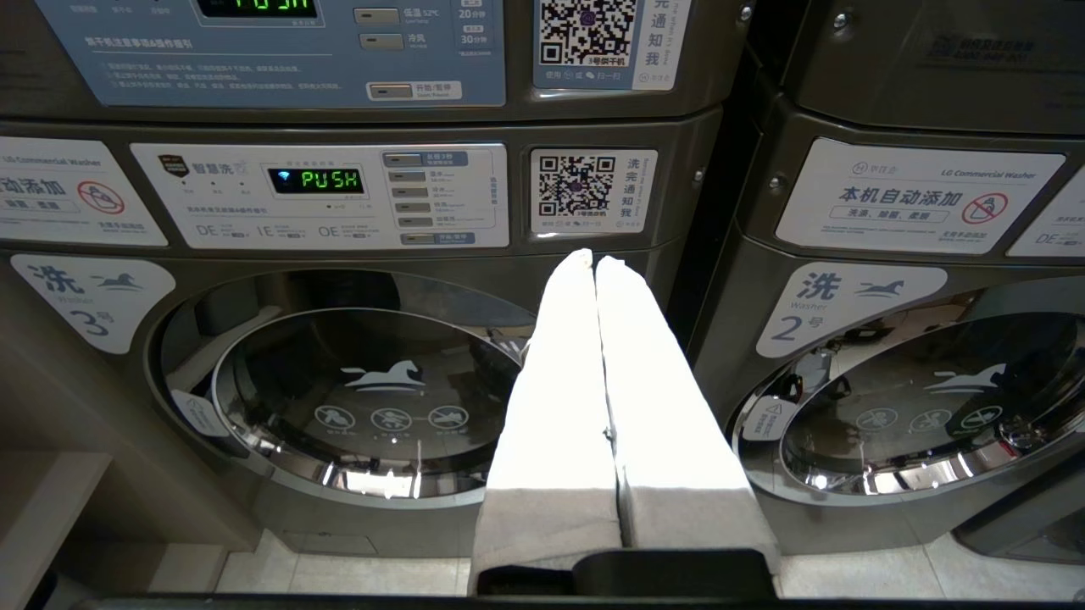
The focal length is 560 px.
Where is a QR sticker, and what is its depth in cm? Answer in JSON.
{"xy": [586, 26], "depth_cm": 36.4}
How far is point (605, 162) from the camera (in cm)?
44.7
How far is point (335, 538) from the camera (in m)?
1.064
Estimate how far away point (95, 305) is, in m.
0.566
